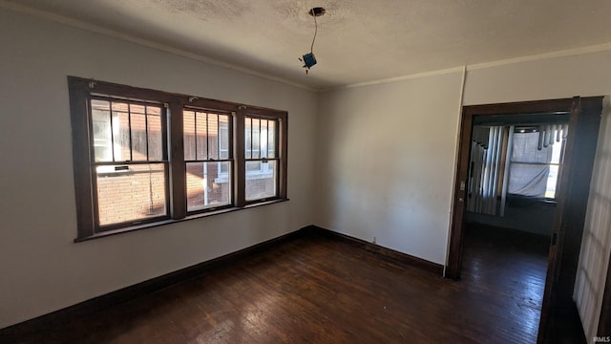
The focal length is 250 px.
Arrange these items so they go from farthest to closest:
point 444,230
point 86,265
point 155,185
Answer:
point 444,230 → point 155,185 → point 86,265

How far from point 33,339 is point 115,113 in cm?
202

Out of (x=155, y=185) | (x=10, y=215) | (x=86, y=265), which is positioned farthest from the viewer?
(x=155, y=185)

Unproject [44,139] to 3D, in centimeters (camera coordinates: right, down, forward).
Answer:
(-216, -27, 209)

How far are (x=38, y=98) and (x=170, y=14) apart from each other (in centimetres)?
128

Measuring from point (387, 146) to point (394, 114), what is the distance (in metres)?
0.48

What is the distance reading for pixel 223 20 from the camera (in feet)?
6.70

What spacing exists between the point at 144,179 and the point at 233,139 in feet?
3.84

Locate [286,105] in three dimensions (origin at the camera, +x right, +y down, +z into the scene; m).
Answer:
(-0.30, -1.07, 4.06)

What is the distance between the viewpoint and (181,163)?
9.57 feet

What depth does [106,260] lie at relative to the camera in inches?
96.7

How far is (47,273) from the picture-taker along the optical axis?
2162 mm

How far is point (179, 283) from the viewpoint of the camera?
9.73ft

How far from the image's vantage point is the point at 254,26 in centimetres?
213

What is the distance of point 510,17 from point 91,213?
386cm

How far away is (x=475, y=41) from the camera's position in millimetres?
2326

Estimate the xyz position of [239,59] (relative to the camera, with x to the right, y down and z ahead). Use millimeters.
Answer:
(-805, -1361, 3061)

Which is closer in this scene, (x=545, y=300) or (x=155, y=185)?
(x=545, y=300)

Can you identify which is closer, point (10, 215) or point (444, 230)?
point (10, 215)

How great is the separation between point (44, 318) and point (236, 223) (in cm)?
195

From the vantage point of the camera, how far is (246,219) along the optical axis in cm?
367

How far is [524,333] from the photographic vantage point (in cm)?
227

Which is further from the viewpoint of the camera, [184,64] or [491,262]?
[491,262]
